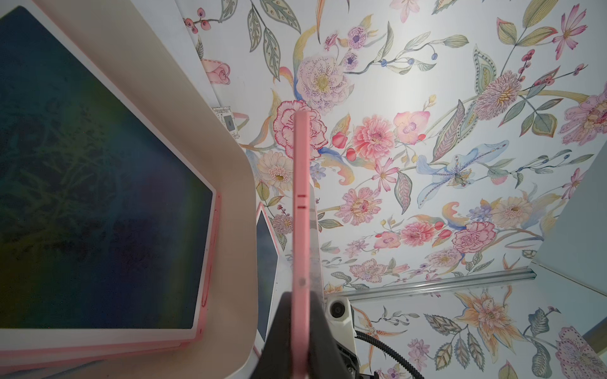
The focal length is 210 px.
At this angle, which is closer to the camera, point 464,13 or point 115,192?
point 115,192

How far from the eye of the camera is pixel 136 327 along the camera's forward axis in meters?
0.173

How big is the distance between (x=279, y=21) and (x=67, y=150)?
0.396 metres

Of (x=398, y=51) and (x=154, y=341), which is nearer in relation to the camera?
(x=154, y=341)

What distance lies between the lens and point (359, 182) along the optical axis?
0.621 m

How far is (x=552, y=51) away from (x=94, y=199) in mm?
781

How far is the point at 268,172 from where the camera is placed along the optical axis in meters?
0.600

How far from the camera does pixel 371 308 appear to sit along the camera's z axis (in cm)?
92.2

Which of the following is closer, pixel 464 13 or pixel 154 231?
pixel 154 231

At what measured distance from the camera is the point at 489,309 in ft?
2.693

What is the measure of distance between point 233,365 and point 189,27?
1.709ft

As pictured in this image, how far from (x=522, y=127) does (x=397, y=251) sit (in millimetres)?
499

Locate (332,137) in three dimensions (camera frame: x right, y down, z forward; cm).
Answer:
(7.9, -11.3, 54.1)

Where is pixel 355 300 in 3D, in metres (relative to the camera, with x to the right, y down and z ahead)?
(0.245, 0.488, 0.959)

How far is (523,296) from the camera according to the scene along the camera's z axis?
0.827m

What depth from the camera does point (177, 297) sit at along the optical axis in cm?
22.0

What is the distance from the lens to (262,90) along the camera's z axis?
0.477 m

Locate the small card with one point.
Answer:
[227,122]
